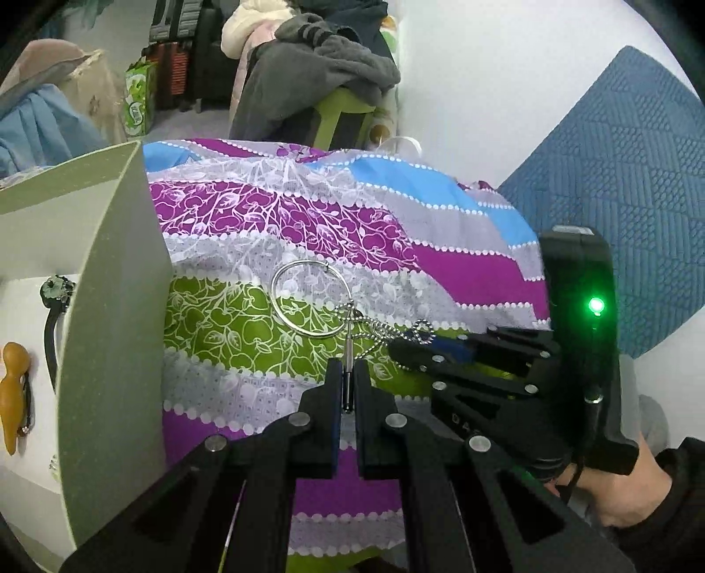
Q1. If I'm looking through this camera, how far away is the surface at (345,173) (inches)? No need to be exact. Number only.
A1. 10

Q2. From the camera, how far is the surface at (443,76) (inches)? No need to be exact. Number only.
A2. 20

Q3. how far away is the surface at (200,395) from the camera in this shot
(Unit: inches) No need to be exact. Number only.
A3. 5

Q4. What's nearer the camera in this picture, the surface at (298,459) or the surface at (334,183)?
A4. surface at (298,459)

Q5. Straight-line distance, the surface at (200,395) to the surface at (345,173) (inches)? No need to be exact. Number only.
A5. 9

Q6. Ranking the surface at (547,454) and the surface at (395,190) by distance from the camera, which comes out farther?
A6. surface at (395,190)

